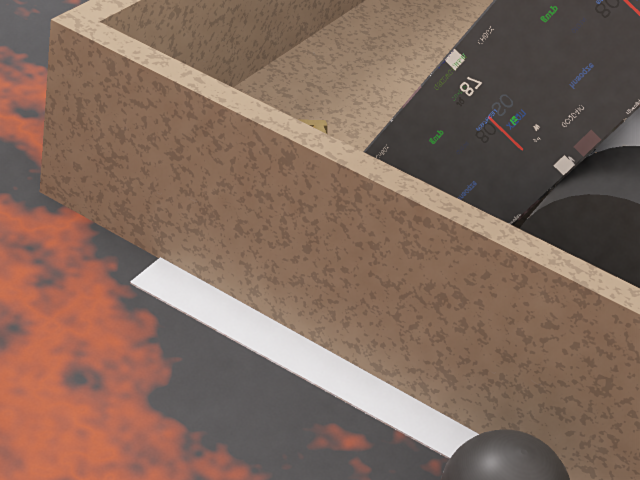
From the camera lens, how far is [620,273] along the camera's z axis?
1.395 feet

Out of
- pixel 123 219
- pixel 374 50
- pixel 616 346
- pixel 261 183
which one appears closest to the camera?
pixel 616 346

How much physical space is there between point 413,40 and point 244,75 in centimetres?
10.4

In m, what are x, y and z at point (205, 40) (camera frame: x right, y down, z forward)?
(-0.047, -0.082, 0.519)

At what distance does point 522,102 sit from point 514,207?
0.136ft

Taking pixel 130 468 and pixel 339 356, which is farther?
pixel 339 356

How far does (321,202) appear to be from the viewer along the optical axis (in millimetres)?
413

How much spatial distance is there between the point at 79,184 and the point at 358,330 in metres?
0.121

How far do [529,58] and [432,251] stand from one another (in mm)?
77

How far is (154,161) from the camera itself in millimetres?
444

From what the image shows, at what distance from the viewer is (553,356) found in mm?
393

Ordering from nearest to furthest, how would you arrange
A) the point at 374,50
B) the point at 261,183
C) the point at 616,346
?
the point at 616,346 < the point at 261,183 < the point at 374,50

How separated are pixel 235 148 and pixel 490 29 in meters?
0.095

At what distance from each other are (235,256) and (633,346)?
0.470 feet

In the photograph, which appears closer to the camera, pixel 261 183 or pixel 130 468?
pixel 130 468

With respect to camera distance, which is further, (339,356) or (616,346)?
(339,356)

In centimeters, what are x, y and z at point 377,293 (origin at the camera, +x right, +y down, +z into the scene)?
(1.9, 1.8, 41.9)

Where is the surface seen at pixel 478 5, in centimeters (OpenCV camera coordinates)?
(8.4, -12.5, 67.3)

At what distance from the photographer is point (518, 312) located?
392mm

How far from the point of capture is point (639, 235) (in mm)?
415

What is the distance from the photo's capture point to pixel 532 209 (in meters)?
0.532

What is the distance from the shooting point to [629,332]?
14.76 inches

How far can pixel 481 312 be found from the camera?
400 millimetres
